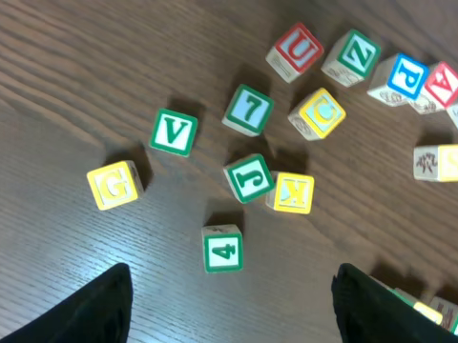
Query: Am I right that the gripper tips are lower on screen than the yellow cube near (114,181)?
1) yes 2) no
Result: 1
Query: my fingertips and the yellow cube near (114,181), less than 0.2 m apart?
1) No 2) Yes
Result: 2
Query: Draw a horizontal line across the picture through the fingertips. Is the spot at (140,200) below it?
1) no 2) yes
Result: 1
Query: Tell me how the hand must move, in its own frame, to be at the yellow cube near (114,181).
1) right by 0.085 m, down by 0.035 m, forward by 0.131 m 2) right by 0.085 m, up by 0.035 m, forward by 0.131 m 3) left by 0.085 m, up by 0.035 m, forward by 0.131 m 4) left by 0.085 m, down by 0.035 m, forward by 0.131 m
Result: 4
